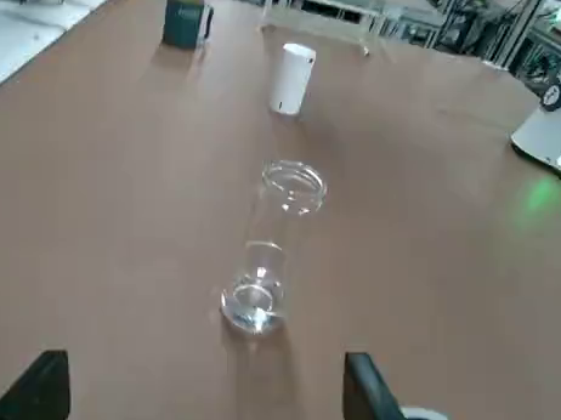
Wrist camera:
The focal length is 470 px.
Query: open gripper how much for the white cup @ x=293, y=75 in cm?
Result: 5.5 centimetres
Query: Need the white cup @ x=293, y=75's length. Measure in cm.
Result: 11.9 centimetres
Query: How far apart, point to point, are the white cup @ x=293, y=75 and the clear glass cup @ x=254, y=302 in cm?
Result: 47.4 centimetres
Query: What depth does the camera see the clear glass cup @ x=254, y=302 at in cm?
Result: 45.9 centimetres
